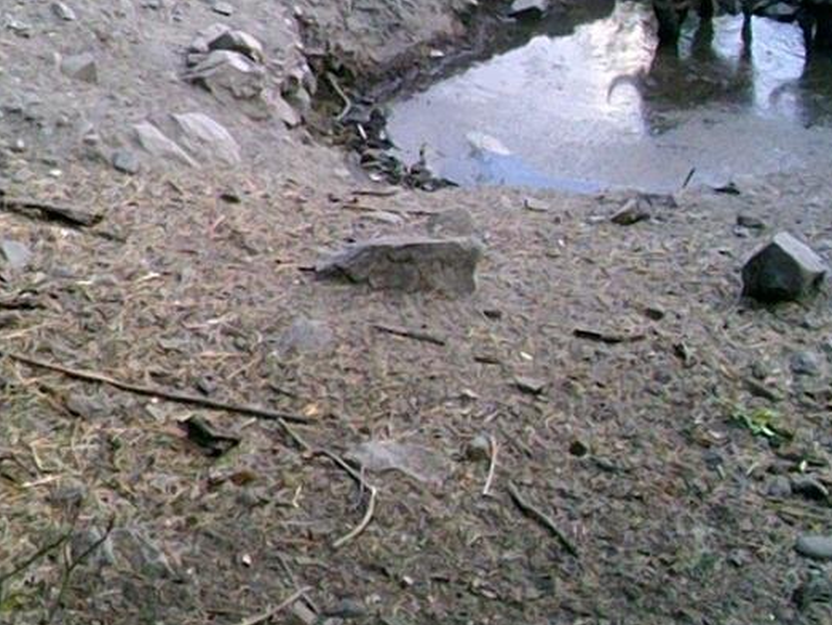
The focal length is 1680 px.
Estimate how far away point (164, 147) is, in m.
5.773
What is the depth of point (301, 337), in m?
4.602
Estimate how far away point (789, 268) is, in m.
4.887
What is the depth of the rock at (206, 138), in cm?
596.1
